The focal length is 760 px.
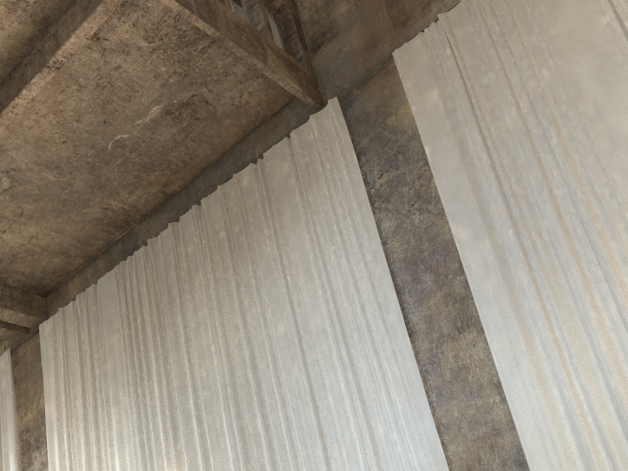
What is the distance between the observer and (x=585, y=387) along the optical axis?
25.6 feet

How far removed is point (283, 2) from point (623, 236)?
6.89 meters

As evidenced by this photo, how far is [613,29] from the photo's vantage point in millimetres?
9059

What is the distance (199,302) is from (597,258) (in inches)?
241

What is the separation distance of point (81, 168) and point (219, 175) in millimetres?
2244

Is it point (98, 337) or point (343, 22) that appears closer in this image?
point (343, 22)

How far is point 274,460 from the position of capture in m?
10.1

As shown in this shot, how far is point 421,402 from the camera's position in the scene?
29.4 ft

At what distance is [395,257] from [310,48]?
4.13 meters

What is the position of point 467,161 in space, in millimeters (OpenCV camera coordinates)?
(1860, -872, 9707)

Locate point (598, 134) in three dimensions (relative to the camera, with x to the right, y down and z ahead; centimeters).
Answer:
(306, -106, 874)

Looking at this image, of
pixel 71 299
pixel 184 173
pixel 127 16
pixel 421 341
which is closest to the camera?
pixel 421 341

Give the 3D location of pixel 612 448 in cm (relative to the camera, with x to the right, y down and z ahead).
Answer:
(292, 208, 740)

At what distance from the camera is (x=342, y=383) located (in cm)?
975

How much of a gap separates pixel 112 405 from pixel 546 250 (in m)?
7.68

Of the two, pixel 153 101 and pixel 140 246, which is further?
pixel 140 246

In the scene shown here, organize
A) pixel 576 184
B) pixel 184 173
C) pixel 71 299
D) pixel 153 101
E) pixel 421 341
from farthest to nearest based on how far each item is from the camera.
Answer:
1. pixel 71 299
2. pixel 184 173
3. pixel 153 101
4. pixel 421 341
5. pixel 576 184

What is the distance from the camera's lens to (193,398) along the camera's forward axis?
1136 cm

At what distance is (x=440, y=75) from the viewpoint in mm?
10454

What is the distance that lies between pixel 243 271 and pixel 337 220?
5.86 ft

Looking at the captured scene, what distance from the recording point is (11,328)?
1508cm

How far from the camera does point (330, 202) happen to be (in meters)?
10.9

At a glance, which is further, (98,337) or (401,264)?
(98,337)
